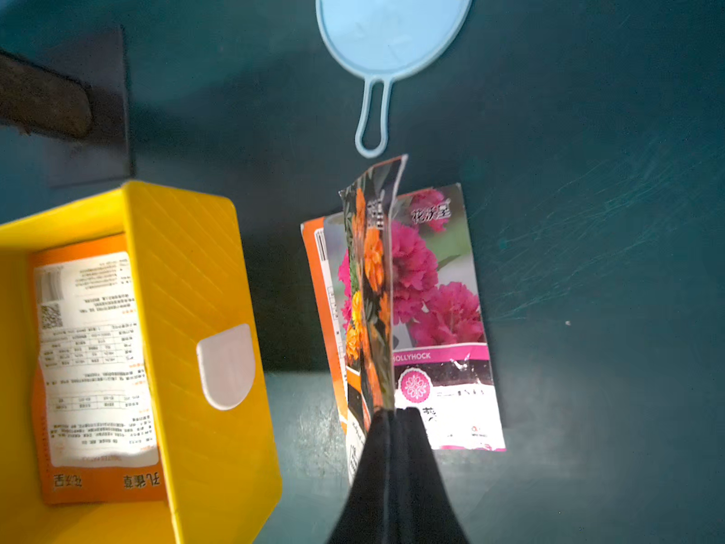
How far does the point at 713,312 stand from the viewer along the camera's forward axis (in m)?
0.17

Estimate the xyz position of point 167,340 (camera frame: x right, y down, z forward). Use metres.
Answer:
(-0.089, 0.029, 0.148)

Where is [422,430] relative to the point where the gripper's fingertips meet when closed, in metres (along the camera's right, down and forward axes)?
(0.005, -0.008, -0.014)

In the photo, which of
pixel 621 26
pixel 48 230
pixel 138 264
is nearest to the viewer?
pixel 138 264

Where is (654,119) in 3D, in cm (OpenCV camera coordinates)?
(17.8, -8.6, 17.0)

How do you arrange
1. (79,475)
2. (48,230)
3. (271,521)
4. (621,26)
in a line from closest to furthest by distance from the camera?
(621,26) → (48,230) → (79,475) → (271,521)

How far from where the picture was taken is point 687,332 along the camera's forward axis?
172mm

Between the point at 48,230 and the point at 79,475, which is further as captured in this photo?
the point at 79,475

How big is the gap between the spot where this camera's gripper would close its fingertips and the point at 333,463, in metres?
0.21

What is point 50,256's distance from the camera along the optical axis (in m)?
0.24

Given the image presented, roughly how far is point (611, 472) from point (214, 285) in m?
0.27

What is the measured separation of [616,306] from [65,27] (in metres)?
0.60

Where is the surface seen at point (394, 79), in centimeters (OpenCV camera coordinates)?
(2.5, -13.6, 22.4)

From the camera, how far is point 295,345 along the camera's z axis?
0.28 meters

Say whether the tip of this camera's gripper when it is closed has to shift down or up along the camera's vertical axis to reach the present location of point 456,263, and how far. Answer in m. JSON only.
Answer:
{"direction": "up", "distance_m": 0.054}

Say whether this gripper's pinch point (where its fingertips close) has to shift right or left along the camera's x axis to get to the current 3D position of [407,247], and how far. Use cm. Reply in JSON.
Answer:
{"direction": "right", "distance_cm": 2.3}

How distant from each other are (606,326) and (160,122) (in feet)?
1.38

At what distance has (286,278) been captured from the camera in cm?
27.4

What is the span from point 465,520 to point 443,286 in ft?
0.54

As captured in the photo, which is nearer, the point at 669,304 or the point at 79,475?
the point at 669,304

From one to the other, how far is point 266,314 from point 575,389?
0.813 ft

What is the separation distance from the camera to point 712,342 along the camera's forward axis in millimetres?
168

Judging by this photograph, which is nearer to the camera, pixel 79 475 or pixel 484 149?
pixel 484 149

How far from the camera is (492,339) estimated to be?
0.704 ft

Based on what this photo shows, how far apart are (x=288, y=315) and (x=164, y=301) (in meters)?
0.13

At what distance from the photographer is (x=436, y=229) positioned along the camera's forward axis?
216mm

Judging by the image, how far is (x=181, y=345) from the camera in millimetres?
153
